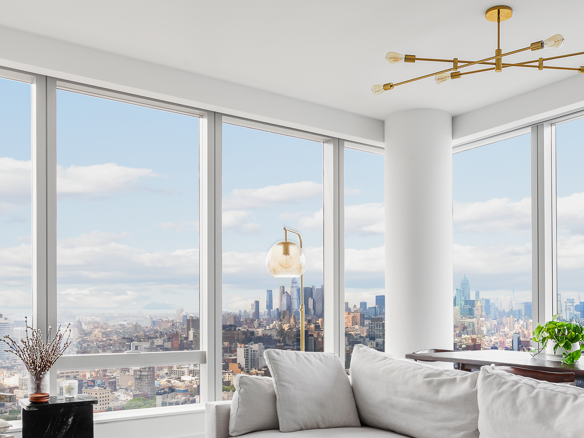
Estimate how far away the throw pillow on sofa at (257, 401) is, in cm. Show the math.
Endpoints: (243, 374), (243, 434)
Physical span ≈ 31.3 cm
Apparent span = 434 − 374 = 60 px
Focal length ≈ 640 px
Depth = focal length × physical span ÷ apparent span = 640 × 31.3 ÷ 60 = 333.9 cm
